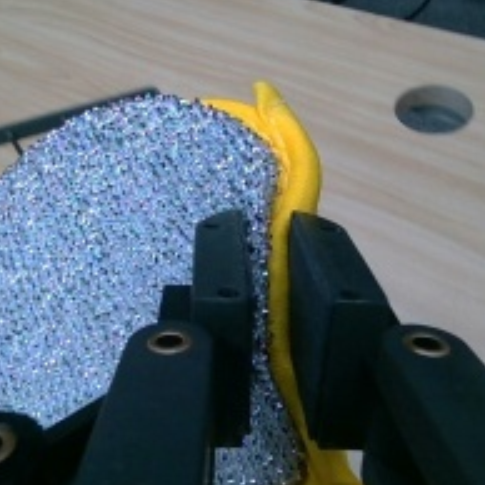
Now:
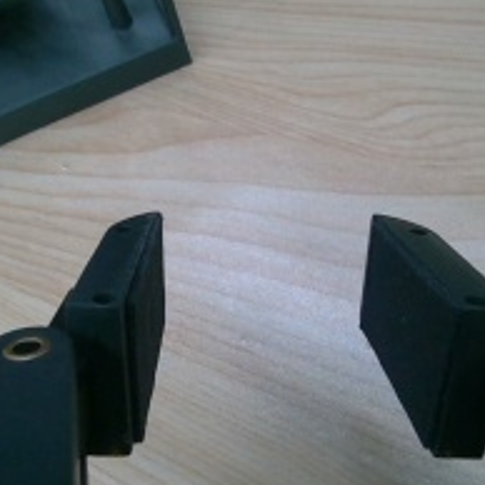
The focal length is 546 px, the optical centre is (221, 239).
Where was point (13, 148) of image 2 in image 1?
hidden
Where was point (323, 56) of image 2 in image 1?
hidden
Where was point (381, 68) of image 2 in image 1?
hidden
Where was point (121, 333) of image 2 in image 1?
on the gripper
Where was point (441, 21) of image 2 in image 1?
hidden
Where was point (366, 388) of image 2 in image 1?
out of view
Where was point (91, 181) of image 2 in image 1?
hidden
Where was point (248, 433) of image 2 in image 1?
out of view
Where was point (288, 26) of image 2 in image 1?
hidden
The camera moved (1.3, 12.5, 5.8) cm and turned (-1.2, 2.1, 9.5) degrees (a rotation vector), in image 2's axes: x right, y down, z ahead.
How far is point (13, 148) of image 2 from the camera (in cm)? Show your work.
In image 1: hidden, so can't triangulate
Depth by eye ≈ 21.8 cm
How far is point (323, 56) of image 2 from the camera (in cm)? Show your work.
In image 1: hidden, so can't triangulate
Depth by eye ≈ 20.7 cm
